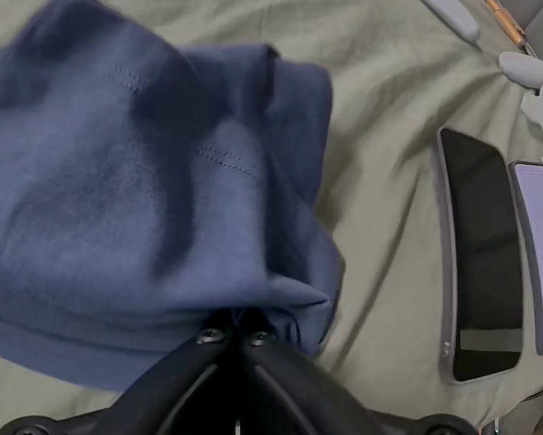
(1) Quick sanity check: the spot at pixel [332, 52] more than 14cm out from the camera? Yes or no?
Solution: yes
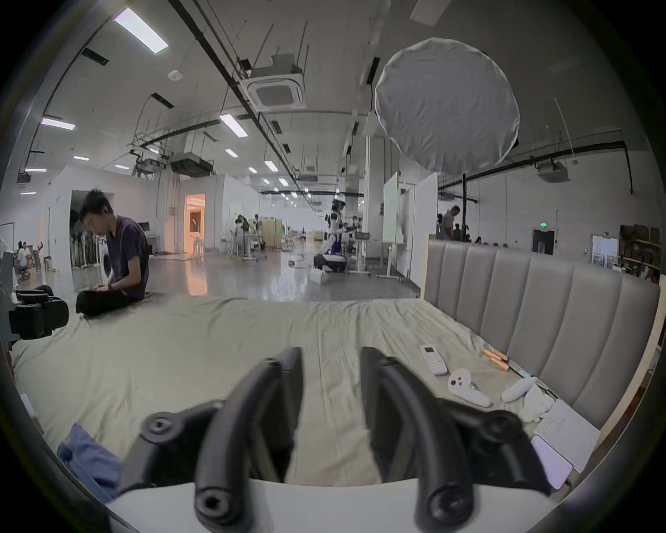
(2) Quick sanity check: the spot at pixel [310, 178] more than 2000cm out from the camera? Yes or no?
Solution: no
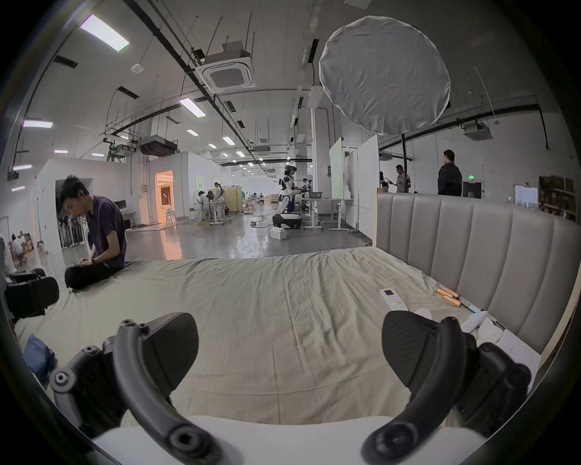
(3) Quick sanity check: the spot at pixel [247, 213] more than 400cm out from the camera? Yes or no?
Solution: yes
